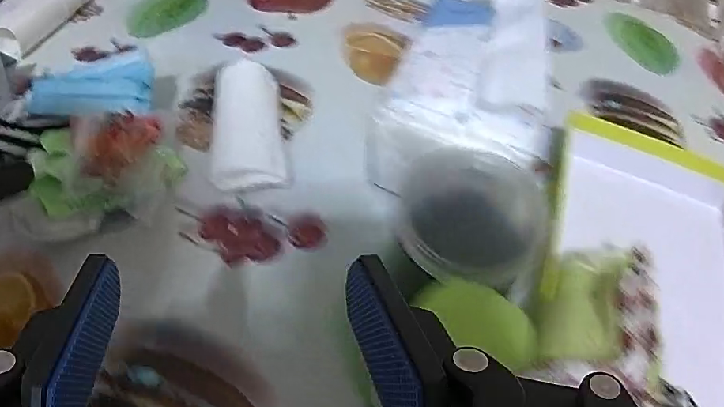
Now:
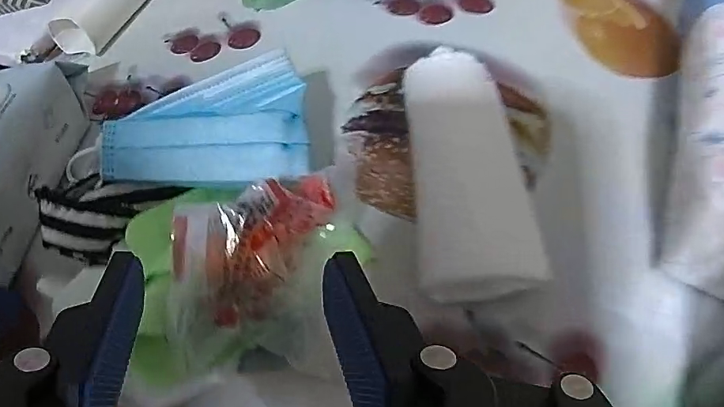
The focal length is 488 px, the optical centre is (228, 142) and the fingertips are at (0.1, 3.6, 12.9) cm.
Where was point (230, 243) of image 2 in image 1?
[101, 132]
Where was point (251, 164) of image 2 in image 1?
[117, 105]
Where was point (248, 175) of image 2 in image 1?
[114, 108]
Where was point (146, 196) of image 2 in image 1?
[53, 128]
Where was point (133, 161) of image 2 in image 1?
[48, 103]
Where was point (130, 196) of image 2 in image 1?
[45, 122]
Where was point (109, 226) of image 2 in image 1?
[30, 139]
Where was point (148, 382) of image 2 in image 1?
[47, 212]
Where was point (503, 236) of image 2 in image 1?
[255, 150]
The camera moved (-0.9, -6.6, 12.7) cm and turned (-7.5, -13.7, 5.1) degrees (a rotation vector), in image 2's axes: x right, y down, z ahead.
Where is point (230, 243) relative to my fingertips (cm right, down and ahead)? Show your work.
Same point in image 1: (101, 132)
Lens distortion: small
With the camera's turn undone = (101, 132) rotated by (7.5, 13.7, -5.1) degrees = (217, 75)
Shift in y = 75 - 243 = -168 px
Pixels from centre = 75 - 142 = -67 px
Depth = (focal length * move down - pixels from centre * move ahead) / shift = (488 * (-6.6) - (-67) * 12.7) / (-168) = (-3220.8 - (-850.9)) / (-168) = -2369.9 / (-168) = 14.1 cm
Right of the camera = (x - centre x) * depth / focal length = (230 - 228) * 14.1 / 488 = 0.1 cm
Down from the camera = (y - centre y) * depth / focal length = (243 - 142) * 14.1 / 488 = 2.9 cm
From the fingertips = (right, down, depth) - fingertips = (0.1, 2.9, 14.1) - (0.1, 3.6, 12.9) = (0.0, -0.7, 1.2) cm
Is that point where the fingertips would close? maybe
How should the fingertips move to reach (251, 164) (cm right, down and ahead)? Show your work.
Same point in image 1: (117, 105)
Lens distortion: small
With the camera's turn undone = (117, 105) rotated by (7.5, 13.7, -5.1) degrees = (229, 46)
Shift in y = 46 - 164 = -118 px
Pixels from centre = 46 - 142 = -96 px
Depth = (focal length * move down - pixels from centre * move ahead) / shift = (488 * (-6.6) - (-96) * 12.7) / (-118) = (-3220.8 - (-1219.2)) / (-118) = -2001.6 / (-118) = 17.0 cm
Right of the camera = (x - centre x) * depth / focal length = (251 - 228) * 17.0 / 488 = 0.8 cm
Down from the camera = (y - centre y) * depth / focal length = (164 - 142) * 17.0 / 488 = 0.8 cm
From the fingertips = (right, down, depth) - fingertips = (0.8, 0.8, 17.0) - (0.1, 3.6, 12.9) = (0.7, -2.8, 4.1) cm
Is that point where the fingertips would close? no
